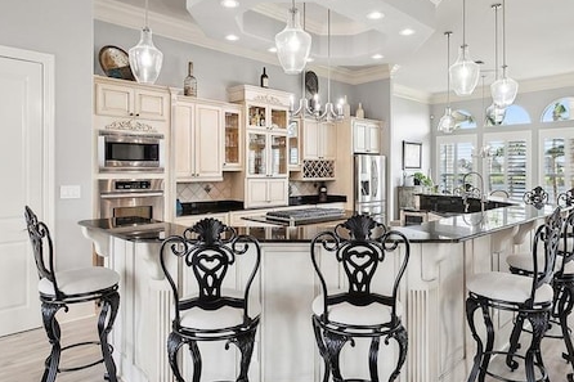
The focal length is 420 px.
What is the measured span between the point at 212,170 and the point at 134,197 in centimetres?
118

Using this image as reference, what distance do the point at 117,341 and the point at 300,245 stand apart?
5.04 ft

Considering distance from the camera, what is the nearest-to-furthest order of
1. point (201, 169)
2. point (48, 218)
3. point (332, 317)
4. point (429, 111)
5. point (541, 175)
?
point (332, 317)
point (48, 218)
point (201, 169)
point (541, 175)
point (429, 111)

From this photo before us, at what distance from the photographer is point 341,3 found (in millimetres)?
3446

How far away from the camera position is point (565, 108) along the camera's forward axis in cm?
831

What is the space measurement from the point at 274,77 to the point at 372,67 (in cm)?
197

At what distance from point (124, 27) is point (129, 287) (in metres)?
3.39

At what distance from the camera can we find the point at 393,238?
2.12 meters

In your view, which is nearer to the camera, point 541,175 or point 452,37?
point 452,37

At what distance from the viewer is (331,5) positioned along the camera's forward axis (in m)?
3.49

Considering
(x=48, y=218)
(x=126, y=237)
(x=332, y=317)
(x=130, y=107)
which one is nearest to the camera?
(x=332, y=317)

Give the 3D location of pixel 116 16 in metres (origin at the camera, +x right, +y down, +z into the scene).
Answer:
(-1.93, -1.99, 4.72)

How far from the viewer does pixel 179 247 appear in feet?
7.47

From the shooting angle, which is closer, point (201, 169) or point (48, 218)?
point (48, 218)

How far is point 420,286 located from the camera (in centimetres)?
232

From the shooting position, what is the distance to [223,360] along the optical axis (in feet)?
7.89

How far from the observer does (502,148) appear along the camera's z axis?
906 centimetres

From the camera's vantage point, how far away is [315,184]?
728cm

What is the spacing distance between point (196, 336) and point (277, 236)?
0.70 m

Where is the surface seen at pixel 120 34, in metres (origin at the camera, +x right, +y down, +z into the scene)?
(-1.92, -1.82, 4.81)

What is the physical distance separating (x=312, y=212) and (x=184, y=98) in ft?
6.88

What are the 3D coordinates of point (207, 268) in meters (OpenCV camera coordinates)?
(-0.40, 0.39, 2.17)

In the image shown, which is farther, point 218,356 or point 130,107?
point 130,107
